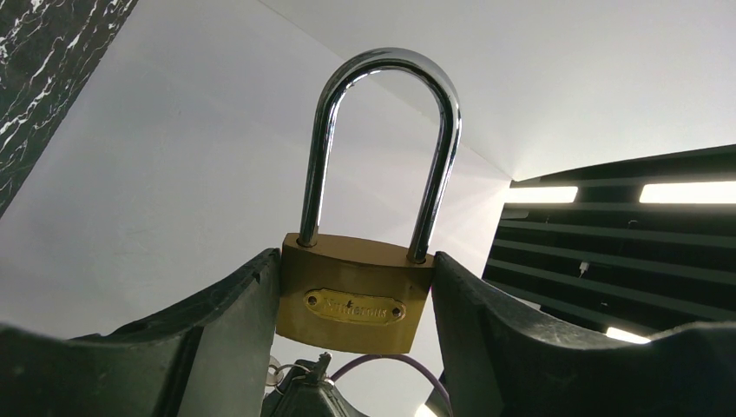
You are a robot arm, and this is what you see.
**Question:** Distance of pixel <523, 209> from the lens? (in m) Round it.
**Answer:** 2.63

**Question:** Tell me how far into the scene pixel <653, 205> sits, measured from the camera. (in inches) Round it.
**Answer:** 73

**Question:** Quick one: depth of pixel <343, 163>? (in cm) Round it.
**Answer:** 86

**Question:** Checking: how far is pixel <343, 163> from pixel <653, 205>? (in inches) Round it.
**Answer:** 71

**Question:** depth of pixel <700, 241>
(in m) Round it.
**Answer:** 1.63

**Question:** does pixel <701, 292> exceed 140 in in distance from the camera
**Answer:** nope

